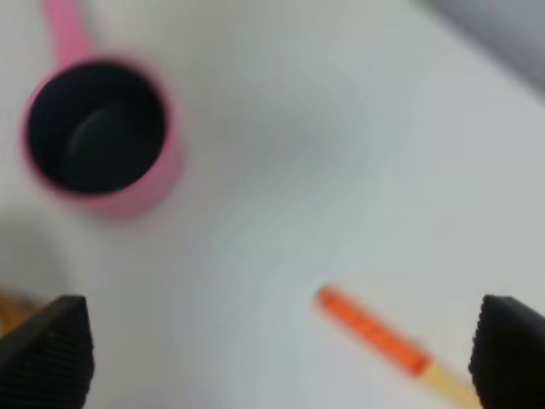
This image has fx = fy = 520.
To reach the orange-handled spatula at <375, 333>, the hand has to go right.
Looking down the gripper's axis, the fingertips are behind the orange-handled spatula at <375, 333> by 16.3 cm.
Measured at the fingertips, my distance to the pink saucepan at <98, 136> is 26.4 cm.
